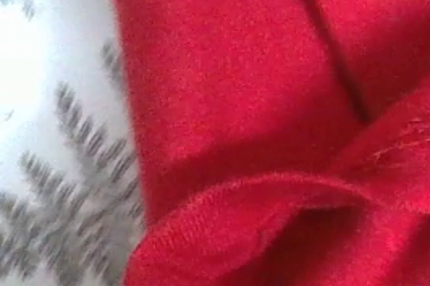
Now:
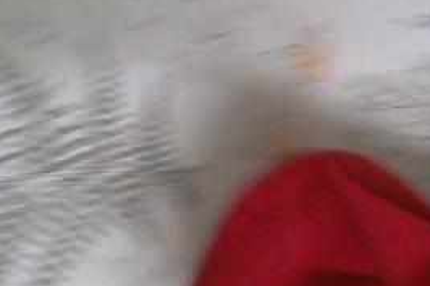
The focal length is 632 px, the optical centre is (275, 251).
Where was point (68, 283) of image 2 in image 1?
out of view
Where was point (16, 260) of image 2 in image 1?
out of view
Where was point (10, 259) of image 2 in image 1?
out of view
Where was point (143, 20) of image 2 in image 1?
out of view
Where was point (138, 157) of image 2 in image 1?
out of view
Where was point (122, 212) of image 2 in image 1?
out of view
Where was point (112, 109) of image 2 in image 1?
out of view
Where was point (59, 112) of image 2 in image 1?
out of view
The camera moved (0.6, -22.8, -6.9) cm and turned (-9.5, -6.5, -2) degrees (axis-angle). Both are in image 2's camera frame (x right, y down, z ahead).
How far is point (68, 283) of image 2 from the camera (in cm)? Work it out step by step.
Match in image 1: out of view, so can't triangulate
Estimated depth ≈ 22.4 cm
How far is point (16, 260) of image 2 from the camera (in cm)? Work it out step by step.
Match in image 1: out of view, so can't triangulate
Estimated depth ≈ 22.1 cm
